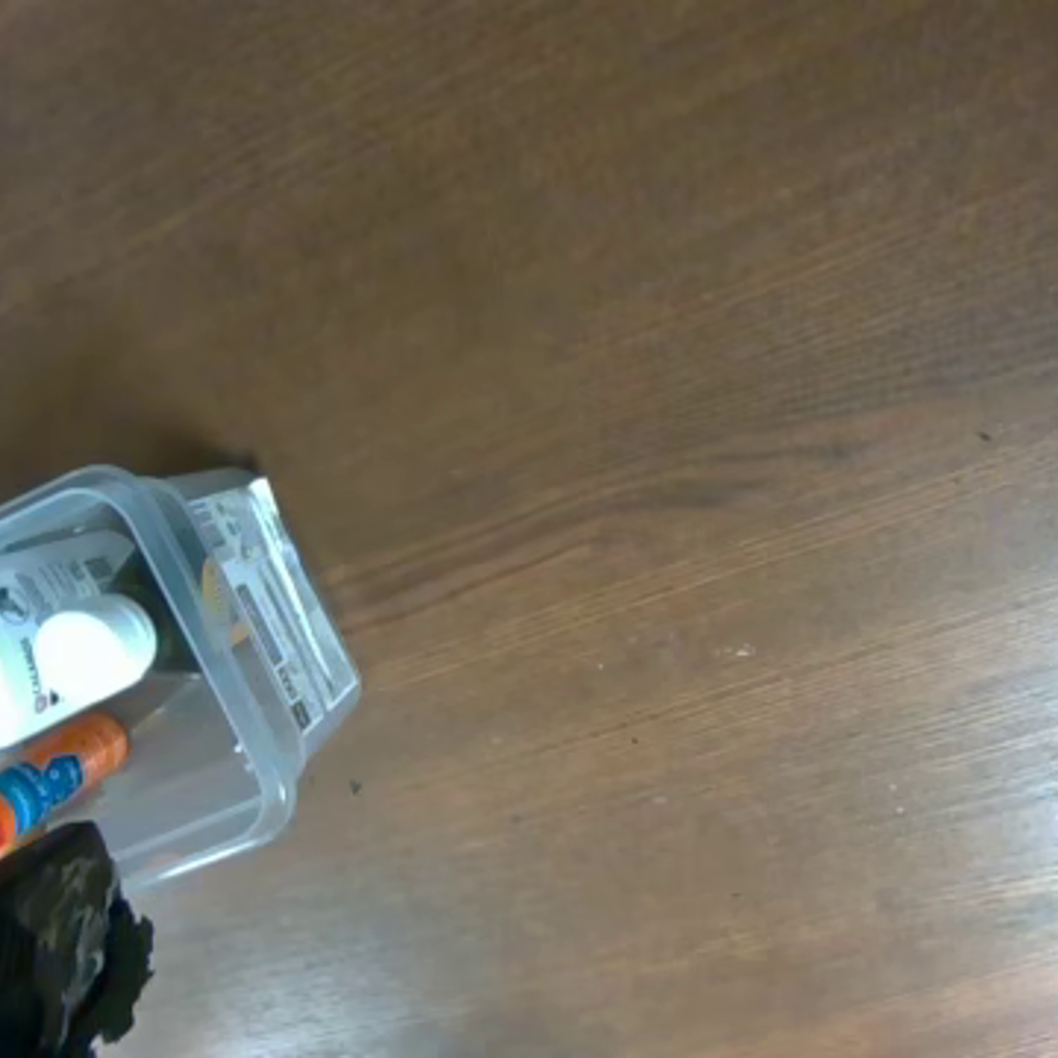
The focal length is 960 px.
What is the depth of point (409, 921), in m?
0.423
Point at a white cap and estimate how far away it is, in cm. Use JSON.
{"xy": [98, 642], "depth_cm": 28.6}
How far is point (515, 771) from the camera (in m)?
0.399
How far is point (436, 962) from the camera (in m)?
0.425
